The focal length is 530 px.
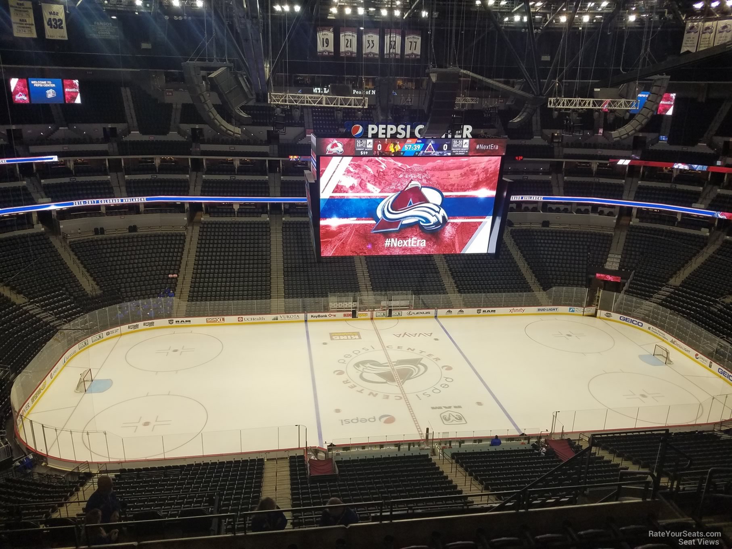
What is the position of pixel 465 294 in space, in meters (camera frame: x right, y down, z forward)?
(5.60, 1.14, 29.67)

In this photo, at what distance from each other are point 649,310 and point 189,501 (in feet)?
80.0

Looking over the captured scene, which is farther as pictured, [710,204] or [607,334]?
[710,204]

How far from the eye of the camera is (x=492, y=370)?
73.6ft

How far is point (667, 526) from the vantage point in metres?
6.17

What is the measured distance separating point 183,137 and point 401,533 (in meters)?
34.3

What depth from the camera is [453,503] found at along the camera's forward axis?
412 inches

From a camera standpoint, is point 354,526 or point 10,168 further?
point 10,168

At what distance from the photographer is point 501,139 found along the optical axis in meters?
21.5

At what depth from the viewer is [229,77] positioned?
1900 cm

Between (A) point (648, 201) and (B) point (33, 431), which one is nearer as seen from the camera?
(B) point (33, 431)

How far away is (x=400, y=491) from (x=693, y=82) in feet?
111

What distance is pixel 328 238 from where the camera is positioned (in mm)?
22297

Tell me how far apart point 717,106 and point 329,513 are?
1575 inches

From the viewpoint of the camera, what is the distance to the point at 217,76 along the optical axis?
58.6ft

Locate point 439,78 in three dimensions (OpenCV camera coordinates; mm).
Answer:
(2628, -7036, 18922)

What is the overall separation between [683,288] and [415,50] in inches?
816

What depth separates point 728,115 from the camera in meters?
34.4

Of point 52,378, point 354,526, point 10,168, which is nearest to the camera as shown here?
point 354,526

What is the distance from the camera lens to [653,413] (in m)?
18.0

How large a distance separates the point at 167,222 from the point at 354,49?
1575 cm

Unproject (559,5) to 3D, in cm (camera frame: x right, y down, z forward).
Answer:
(1021, -1420, 2778)

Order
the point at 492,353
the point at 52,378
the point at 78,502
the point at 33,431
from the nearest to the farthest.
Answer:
1. the point at 78,502
2. the point at 33,431
3. the point at 52,378
4. the point at 492,353
